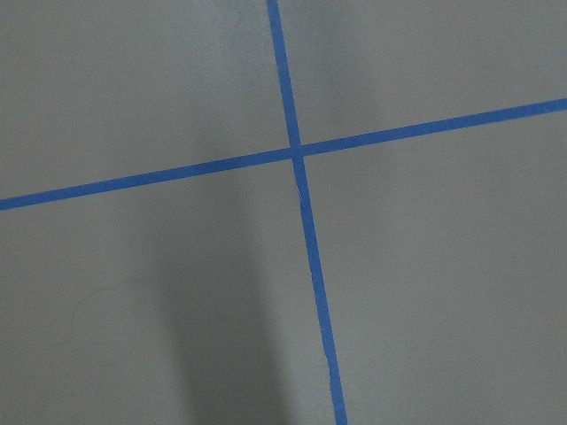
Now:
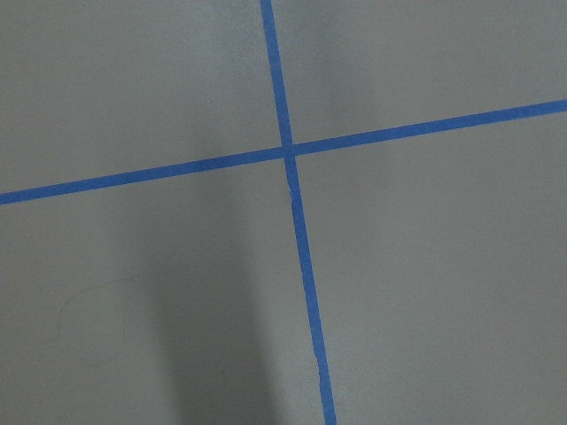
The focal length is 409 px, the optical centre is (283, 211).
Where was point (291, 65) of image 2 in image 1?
[299, 66]
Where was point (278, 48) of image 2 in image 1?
[285, 49]
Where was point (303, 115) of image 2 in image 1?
[311, 116]
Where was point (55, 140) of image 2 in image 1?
[65, 143]
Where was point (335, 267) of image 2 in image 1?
[344, 267]
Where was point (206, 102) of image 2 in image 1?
[214, 104]
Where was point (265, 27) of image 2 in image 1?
[272, 28]
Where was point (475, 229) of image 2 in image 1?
[483, 228]
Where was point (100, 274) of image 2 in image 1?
[111, 275]
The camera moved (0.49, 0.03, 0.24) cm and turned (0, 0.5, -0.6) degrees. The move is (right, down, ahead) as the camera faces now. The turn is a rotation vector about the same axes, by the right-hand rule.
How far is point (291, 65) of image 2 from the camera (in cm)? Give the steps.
Match in image 1: (299, 66)
Lens distortion: small
Without the rotation = (299, 66) rotated by (0, -0.5, 0.6) degrees = (297, 66)
Shift in x = 297 - 291 = 6 px, too small to triangulate
Depth: about 36.4 cm
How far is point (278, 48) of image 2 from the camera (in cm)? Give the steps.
Match in image 1: (285, 49)
Lens distortion: small
Without the rotation = (285, 49) rotated by (0, -0.5, 0.6) degrees = (283, 49)
Shift in x = 283 - 278 = 5 px, too small to triangulate
Depth: about 36.5 cm
